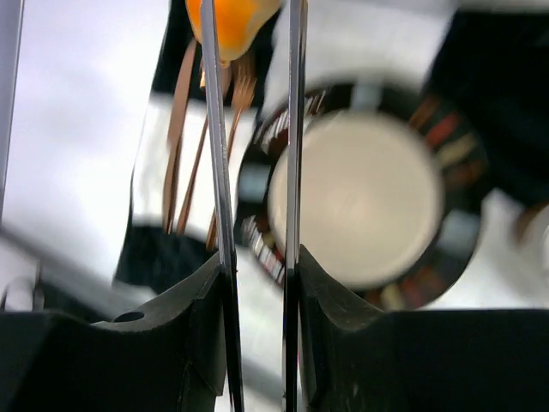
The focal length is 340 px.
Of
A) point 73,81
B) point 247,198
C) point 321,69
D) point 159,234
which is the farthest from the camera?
point 73,81

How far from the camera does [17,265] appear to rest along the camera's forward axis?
563 millimetres

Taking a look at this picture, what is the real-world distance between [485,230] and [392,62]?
157 millimetres

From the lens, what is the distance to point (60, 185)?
1.668 ft

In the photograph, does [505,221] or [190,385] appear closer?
[190,385]

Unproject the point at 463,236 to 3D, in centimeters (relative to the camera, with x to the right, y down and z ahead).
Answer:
(14.9, 2.2, 26.7)

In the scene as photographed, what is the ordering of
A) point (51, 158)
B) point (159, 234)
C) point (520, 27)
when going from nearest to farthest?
point (520, 27)
point (159, 234)
point (51, 158)

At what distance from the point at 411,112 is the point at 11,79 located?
616 mm

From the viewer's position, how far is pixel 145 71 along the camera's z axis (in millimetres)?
418

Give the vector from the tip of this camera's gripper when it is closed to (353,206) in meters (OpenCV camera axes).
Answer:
(0.077, -0.021, 0.165)

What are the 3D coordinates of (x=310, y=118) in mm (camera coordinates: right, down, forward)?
(32, -84, 319)

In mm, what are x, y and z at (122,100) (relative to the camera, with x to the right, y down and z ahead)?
(-201, -140, 439)

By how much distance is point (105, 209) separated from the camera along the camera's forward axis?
47.1 cm

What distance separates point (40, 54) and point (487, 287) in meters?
0.64

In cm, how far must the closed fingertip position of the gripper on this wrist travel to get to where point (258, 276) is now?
22.4

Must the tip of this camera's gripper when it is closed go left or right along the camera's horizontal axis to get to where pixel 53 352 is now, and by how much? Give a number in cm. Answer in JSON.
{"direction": "left", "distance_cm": 1.7}

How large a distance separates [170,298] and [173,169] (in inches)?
13.19

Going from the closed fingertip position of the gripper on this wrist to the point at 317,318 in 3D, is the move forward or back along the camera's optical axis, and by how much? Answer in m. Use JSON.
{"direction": "back", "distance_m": 0.076}

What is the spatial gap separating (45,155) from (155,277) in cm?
28.0

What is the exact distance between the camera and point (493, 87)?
0.26 meters

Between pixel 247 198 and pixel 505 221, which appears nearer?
pixel 505 221

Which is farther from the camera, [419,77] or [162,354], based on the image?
[419,77]

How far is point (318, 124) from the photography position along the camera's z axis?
12.52 inches

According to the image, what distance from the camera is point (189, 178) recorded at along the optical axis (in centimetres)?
39.7

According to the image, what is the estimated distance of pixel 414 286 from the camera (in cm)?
28.7

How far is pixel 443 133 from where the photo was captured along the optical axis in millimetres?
268
